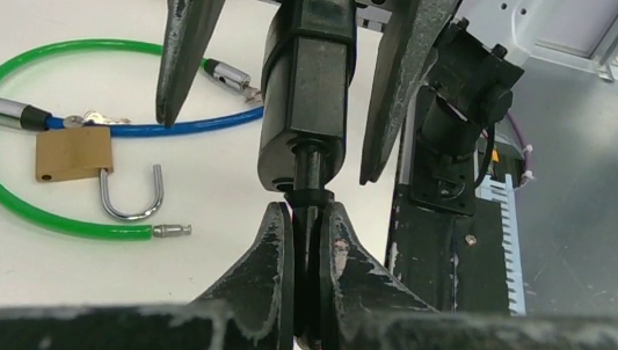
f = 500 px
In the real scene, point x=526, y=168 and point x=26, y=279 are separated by 0.51 m, point to point.
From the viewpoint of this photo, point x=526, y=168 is 0.57 m away.
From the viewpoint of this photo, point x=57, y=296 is 0.40 m away.
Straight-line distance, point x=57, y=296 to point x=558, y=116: 0.62 m.
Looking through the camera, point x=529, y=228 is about 0.52 m away.
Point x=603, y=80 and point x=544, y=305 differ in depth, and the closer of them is point x=544, y=305.
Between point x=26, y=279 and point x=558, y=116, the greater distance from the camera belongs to point x=558, y=116.
